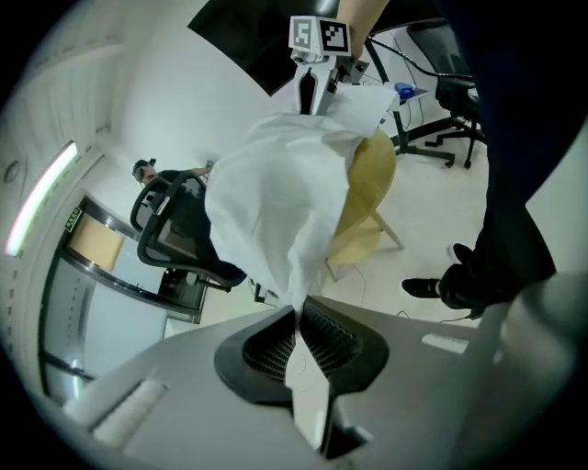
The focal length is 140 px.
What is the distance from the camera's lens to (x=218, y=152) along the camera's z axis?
1.360m

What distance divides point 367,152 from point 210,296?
107.73 inches

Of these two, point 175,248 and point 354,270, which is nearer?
point 175,248

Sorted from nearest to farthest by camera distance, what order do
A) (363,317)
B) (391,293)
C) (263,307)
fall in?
(363,317) → (391,293) → (263,307)

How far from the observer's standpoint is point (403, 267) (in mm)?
698

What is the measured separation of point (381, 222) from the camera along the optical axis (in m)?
0.589

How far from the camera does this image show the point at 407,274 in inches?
26.33

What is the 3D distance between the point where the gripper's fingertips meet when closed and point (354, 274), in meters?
0.891

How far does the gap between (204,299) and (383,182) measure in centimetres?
303.0

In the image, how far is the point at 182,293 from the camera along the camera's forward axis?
2.046 metres

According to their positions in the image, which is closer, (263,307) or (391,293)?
(391,293)

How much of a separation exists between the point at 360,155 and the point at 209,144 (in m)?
1.662

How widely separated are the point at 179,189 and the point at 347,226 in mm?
766

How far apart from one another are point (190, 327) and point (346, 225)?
2.665 meters

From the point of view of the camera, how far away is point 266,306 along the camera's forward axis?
1.225 meters

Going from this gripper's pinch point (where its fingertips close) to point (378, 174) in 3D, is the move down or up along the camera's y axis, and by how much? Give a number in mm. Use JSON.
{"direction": "up", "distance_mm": 182}

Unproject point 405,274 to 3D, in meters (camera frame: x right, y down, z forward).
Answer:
(0.648, 0.260, 0.674)

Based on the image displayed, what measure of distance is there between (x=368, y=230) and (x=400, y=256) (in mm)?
328

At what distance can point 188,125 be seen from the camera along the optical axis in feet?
3.427

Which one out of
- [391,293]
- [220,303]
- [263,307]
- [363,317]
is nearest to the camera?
[363,317]

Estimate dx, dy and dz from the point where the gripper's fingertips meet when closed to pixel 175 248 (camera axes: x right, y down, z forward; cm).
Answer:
(-60.9, 3.4, 45.2)

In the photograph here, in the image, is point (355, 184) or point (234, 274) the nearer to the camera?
point (355, 184)

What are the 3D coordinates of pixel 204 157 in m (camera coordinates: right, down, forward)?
(-1.116, -0.902, 1.403)

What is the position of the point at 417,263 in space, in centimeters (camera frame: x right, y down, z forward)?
(71.7, 19.5, 65.2)

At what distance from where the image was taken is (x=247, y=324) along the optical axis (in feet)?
0.223

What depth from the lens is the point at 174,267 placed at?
555 mm

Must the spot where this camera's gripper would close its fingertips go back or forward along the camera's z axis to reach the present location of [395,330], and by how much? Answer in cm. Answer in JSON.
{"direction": "back", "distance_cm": 6.2}
